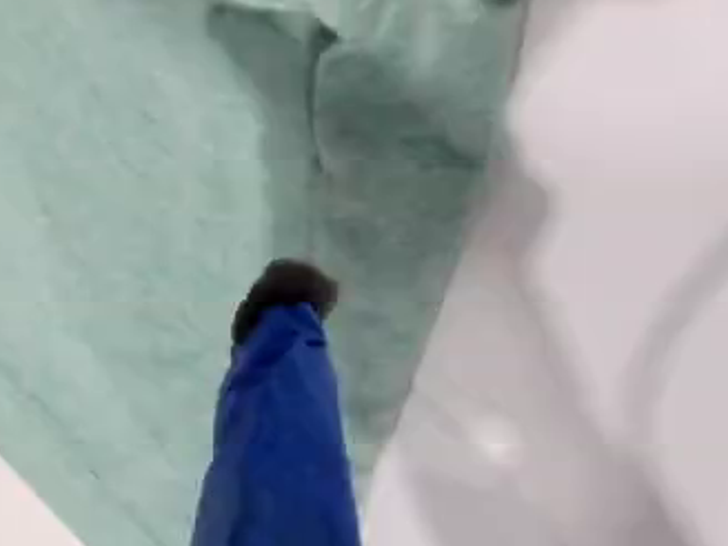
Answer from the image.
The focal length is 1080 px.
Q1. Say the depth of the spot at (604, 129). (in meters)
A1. 0.267 m

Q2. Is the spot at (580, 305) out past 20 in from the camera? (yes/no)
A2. no

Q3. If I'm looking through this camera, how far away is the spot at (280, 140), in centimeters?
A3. 28.5 cm

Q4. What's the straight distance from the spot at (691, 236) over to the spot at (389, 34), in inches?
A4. 3.3 in

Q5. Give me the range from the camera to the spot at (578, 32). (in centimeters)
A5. 26.5 cm

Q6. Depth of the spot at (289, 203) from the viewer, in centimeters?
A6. 28.9 cm

